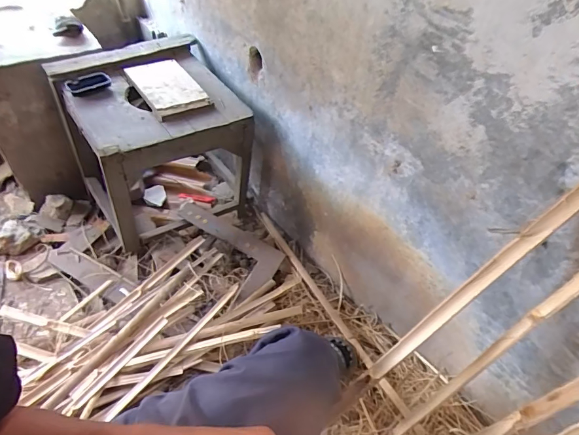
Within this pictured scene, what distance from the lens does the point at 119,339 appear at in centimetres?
97.1

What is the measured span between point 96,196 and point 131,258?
28.9cm

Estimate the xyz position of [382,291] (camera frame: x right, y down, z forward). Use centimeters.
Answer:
(25.3, 20.1, 106.5)

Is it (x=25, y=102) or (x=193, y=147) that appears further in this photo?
(x=25, y=102)

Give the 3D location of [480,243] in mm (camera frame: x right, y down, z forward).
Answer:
(368, 50, 752)

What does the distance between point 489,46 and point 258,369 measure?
1.905 ft

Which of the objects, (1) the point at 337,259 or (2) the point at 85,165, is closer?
(1) the point at 337,259

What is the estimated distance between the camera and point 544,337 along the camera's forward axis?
2.388 feet

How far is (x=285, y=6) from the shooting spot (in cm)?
90.6

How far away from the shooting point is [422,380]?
0.989m

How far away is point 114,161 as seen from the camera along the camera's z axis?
952mm

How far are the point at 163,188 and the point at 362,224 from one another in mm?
812

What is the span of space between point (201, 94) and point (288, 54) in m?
0.274

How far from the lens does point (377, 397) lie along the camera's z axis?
95.9cm

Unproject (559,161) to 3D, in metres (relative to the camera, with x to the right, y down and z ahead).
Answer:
(0.403, -0.083, 0.582)

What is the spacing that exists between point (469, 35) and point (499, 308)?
51.9 cm

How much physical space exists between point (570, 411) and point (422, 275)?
1.197 ft

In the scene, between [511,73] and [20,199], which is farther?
[20,199]

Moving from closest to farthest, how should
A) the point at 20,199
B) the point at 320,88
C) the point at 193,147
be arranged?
the point at 320,88
the point at 193,147
the point at 20,199

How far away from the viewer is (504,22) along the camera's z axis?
0.561 m

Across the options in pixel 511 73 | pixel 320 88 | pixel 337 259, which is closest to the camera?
pixel 511 73

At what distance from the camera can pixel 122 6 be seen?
145.8 cm

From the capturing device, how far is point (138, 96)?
109.2 cm
